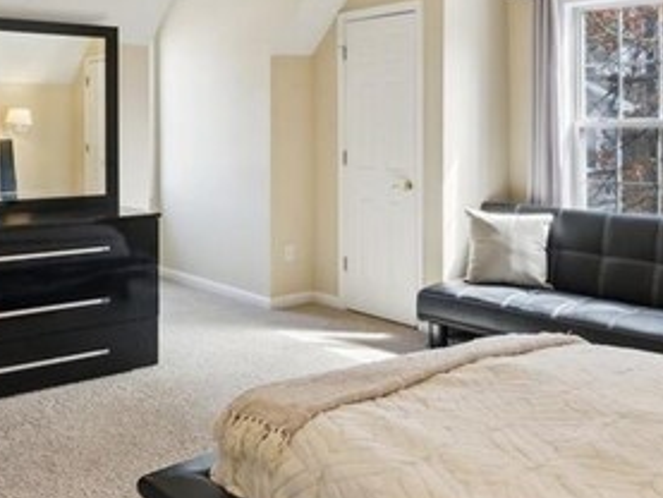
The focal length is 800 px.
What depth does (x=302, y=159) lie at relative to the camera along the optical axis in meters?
5.76

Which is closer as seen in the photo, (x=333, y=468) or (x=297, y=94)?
(x=333, y=468)

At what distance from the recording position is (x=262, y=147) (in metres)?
5.57

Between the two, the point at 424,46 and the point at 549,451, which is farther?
the point at 424,46

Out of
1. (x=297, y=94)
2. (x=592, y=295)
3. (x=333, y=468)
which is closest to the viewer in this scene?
(x=333, y=468)

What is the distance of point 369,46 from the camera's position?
5.27m

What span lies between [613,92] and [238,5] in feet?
8.39

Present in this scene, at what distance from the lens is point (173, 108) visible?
20.8ft

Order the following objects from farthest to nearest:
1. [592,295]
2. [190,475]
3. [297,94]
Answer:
[297,94] > [592,295] > [190,475]

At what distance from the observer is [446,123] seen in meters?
4.89

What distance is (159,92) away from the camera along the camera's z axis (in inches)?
255

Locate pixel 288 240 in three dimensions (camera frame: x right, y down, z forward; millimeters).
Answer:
(-322, -67, 5736)

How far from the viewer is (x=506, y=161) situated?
5324 millimetres

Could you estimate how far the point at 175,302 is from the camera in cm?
571

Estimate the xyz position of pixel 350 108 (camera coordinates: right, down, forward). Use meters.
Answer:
(0.12, -0.96, 5.47)

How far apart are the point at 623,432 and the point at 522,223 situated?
8.72ft

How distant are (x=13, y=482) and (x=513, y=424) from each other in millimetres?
1769

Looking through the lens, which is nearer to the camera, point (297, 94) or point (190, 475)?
point (190, 475)

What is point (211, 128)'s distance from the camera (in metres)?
5.99

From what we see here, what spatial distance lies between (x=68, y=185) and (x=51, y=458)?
1710 millimetres

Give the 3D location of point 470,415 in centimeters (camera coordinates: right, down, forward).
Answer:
(34, 42, 220)

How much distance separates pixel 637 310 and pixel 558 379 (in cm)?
189

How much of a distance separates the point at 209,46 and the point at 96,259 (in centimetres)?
259
